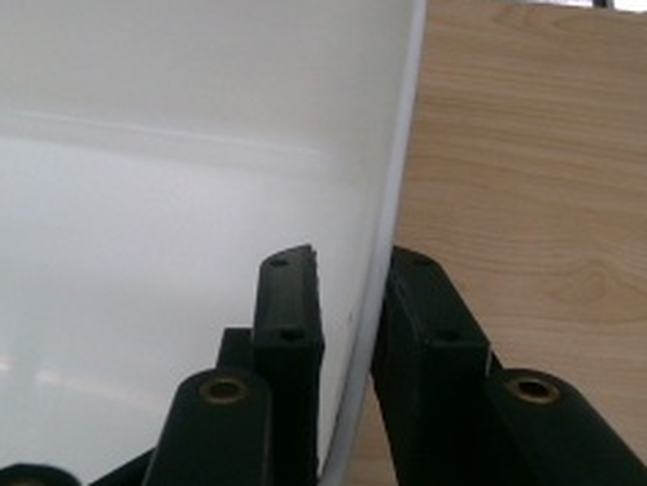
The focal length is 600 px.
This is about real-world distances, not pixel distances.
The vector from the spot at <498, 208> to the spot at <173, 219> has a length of 5 inches.
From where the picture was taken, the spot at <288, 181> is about 9 inches away.
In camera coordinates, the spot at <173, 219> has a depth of 9 inches.
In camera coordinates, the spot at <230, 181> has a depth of 9 inches.
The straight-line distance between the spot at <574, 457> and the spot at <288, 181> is 7 inches.
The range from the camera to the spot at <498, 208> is 9 inches.
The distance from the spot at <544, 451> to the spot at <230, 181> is 7 inches.
